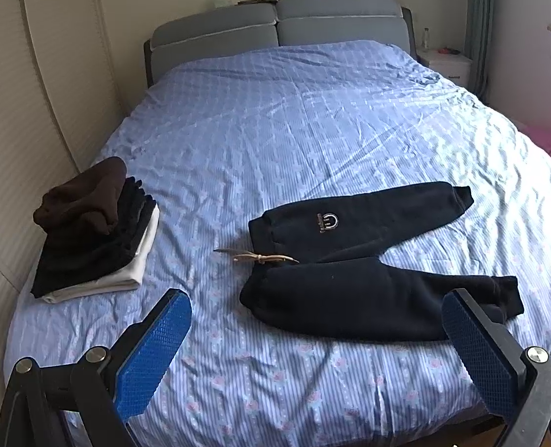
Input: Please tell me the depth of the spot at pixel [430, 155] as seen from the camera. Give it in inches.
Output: 30.1 in from the camera.
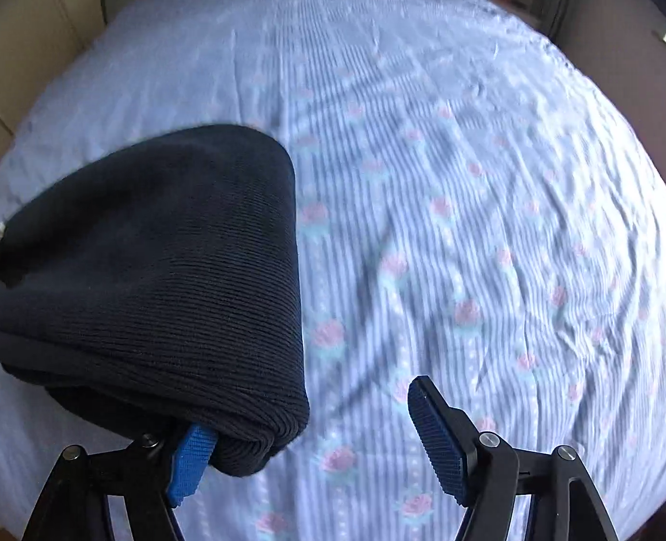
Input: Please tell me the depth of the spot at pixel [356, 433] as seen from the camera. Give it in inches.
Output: 6.6 in from the camera.
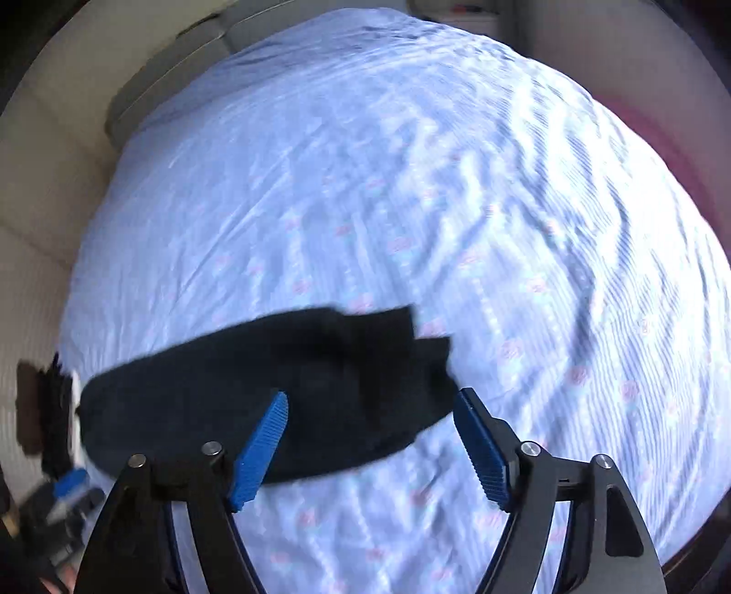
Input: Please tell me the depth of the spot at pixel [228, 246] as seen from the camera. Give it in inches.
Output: 13.9 in from the camera.
